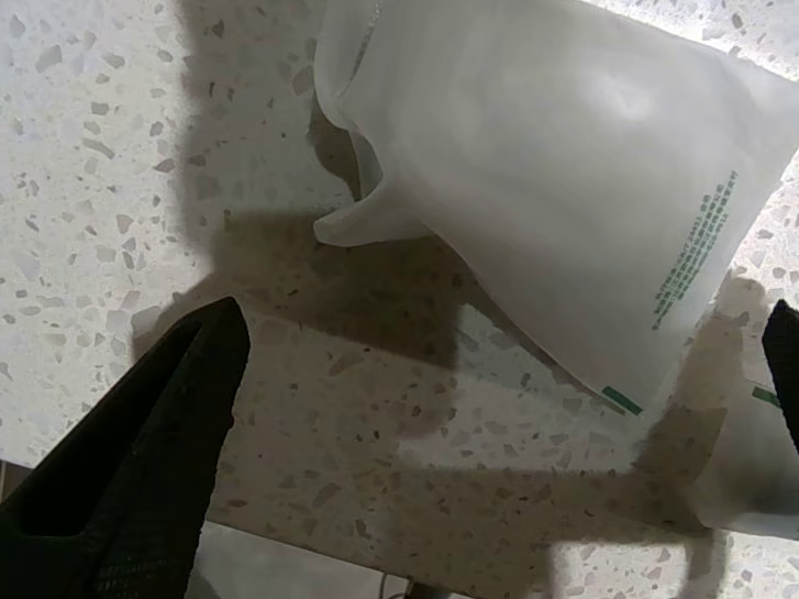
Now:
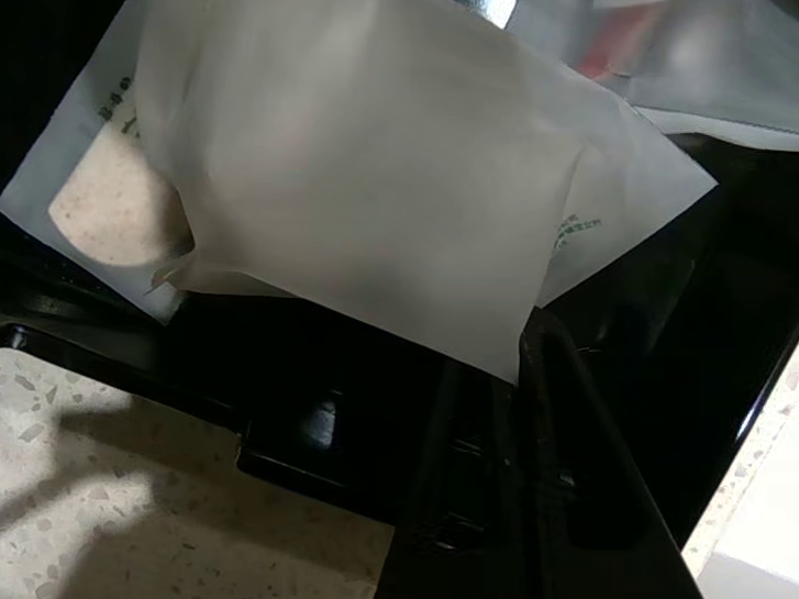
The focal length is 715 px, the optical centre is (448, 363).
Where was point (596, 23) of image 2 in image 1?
out of view
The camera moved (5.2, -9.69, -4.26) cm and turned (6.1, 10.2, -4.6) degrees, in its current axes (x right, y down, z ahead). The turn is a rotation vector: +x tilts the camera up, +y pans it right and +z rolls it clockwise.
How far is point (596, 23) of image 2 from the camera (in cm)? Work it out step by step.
Match in image 1: out of view, so can't triangulate
Estimated depth ~ 13.8 cm
